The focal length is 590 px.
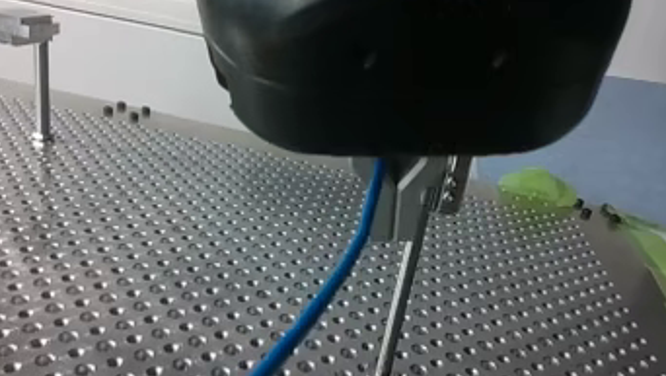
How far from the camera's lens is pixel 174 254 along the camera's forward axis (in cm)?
39.7

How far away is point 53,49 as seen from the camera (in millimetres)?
1176

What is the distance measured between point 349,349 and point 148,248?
0.517 feet

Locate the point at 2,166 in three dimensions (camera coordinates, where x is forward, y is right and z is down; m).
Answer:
(0.485, -0.266, -0.017)

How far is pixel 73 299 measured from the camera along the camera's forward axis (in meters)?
0.332

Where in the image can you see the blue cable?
(316, 306)

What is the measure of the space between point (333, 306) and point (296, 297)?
2.4 cm

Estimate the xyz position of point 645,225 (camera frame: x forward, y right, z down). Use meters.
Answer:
(0.637, 0.339, 0.040)

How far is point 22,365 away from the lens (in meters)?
0.278

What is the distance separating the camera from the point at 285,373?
304 mm

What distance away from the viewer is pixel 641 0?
1168 mm

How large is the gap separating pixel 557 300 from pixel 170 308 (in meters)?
0.273

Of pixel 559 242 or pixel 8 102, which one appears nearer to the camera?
pixel 559 242

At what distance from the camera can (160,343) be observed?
1.010ft

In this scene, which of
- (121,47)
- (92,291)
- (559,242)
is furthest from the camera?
(121,47)

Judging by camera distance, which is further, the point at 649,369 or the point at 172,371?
the point at 649,369

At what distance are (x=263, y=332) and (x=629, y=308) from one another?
10.96 inches

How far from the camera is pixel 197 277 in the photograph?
0.376 meters
